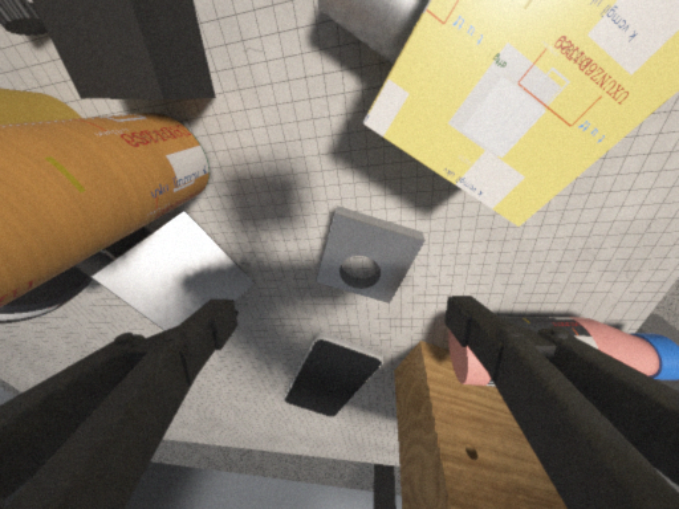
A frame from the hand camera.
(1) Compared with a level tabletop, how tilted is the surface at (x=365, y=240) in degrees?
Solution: 0 deg
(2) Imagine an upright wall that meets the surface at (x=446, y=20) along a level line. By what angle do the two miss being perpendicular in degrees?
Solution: 0 deg
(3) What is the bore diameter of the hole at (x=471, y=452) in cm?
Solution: 0.9 centimeters
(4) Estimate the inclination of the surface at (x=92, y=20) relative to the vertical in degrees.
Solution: 90 deg
